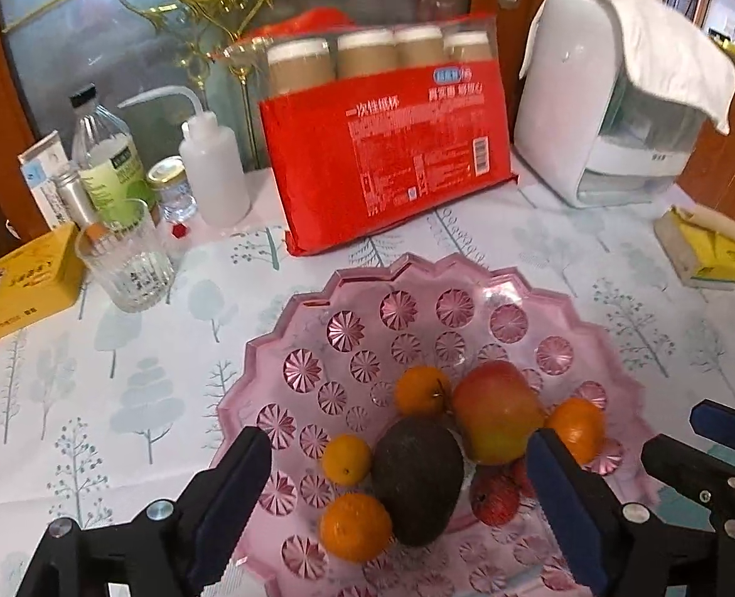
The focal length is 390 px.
| distance from camera to the spot at (x=503, y=488) (centimeters) | 21.0 |
| more distant of the tree-print cloth @ (x=101, y=383) / the spot at (x=125, y=73) | spot at (x=125, y=73) |
| the spot at (x=295, y=420) range from camera (centimeters) | 24.1 |
| closer one (the spot at (x=687, y=142), the spot at (x=657, y=418)) | spot at (x=657, y=418) |
| the spot at (x=370, y=143) camera distance (centimeters) | 32.8 |
